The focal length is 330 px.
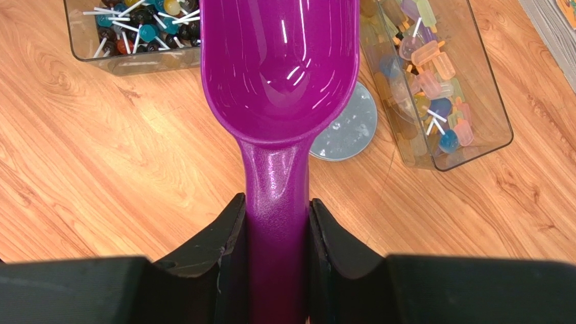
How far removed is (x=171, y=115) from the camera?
1.062 feet

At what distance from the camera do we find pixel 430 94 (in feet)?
1.089

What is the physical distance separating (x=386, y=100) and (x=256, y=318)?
0.861 ft

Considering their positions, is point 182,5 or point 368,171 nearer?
point 182,5

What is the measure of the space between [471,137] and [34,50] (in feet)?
1.431

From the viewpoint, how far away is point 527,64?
352 millimetres

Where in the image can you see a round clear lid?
(354,131)

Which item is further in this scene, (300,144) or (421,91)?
(421,91)

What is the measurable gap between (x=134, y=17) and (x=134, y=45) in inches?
0.96

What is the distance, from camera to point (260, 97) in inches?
4.80

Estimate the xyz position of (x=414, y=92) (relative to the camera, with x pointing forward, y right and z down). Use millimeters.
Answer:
(335, 128, -70)

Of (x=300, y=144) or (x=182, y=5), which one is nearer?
(x=300, y=144)

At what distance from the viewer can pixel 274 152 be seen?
0.114 m

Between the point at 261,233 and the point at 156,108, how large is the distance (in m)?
0.252

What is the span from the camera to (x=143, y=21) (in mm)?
298

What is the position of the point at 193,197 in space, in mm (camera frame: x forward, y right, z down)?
(328, -94, 36)

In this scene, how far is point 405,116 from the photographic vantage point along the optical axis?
0.302 metres

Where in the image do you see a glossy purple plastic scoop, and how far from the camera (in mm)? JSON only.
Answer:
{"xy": [281, 58], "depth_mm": 124}

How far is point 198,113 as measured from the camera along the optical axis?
326 millimetres
